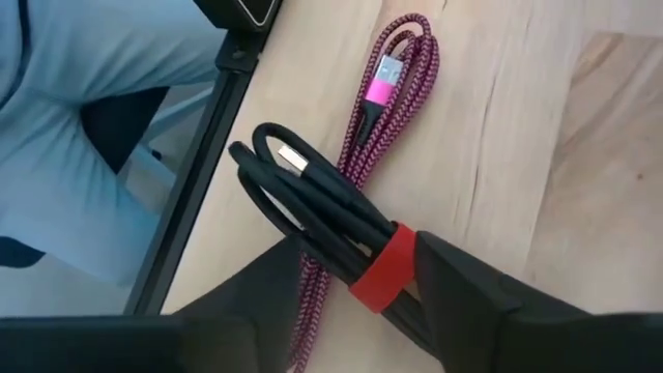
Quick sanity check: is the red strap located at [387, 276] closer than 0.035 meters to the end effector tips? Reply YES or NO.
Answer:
YES
